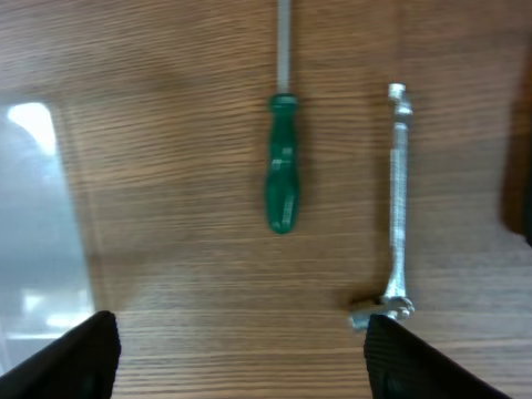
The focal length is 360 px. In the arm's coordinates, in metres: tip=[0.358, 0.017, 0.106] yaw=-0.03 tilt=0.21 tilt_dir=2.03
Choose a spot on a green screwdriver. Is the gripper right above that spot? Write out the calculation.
Green screwdriver: pixel (282, 178)
Going straight down, the gripper lands at: (262, 216)
Gap right in the picture ≈ 0.010 m
Gap up in the picture ≈ 0.021 m
Picture right, in the arm's axes = (cos(yaw), sin(yaw)) = (cos(-0.03), sin(-0.03)) = (1.000, -0.030)
Picture up, in the arm's axes = (-sin(yaw), cos(yaw)) = (0.030, 1.000)
Move = gap right * picture right + gap up * picture up = 0.010 * (1.000, -0.030) + 0.021 * (0.030, 1.000) = (0.011, 0.021) m
Target = tip + move = (0.358, 0.017) + (0.011, 0.021) = (0.369, 0.038) m
Distance to move = sqrt(0.011^2 + 0.021^2) = 0.024 m
Lined up (within 0.02 m)? 0.024 >= 0.02, so no
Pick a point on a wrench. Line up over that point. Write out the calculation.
Wrench: pixel (395, 306)
Going straight down, the gripper lands at: (262, 216)
Gap right in the picture ≈ 0.079 m
Gap up in the picture ≈ -0.055 m
Picture right, in the arm's axes = (cos(yaw), sin(yaw)) = (cos(-0.03), sin(-0.03)) = (1.000, -0.030)
Picture up, in the arm's axes = (-sin(yaw), cos(yaw)) = (0.030, 1.000)
Move = gap right * picture right + gap up * picture up = 0.079 * (1.000, -0.030) + (-0.055) * (0.030, 1.000) = (0.077, -0.057) m
Target = tip + move = (0.358, 0.017) + (0.077, -0.057) = (0.435, -0.040) m
Distance to move = sqrt(0.077^2 + (-0.057)^2) = 0.096 m
Lined up already (within 0.02 m)? 0.096 >= 0.02, so no
